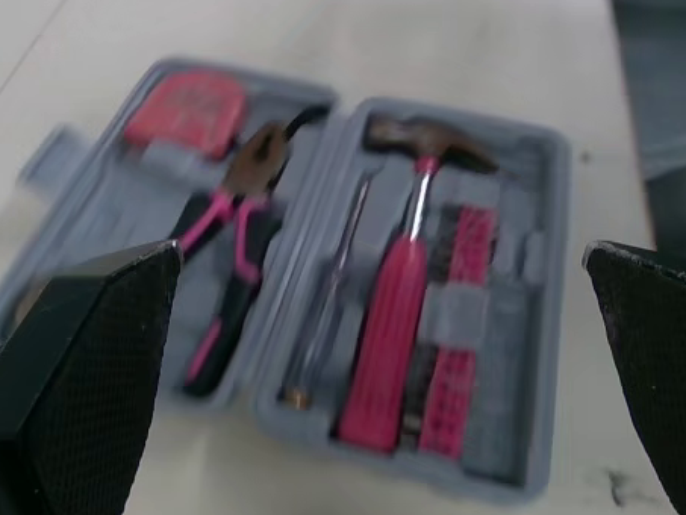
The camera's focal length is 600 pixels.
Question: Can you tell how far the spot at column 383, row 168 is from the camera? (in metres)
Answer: about 0.314 m

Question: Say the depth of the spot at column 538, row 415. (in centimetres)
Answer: about 24.5 cm

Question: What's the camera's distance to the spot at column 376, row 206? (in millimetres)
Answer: about 300 mm

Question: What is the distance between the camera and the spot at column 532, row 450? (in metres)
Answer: about 0.238 m

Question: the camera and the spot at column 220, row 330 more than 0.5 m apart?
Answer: no

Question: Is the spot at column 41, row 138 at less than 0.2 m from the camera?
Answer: no

